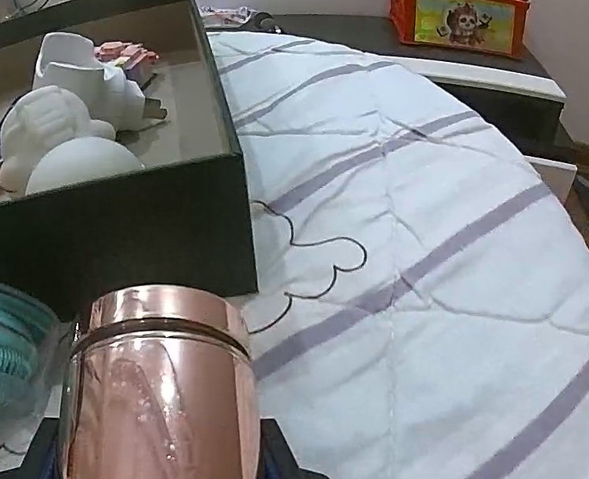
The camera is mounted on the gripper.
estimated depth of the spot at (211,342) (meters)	0.098
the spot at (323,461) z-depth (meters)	0.118
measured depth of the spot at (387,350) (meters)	0.143
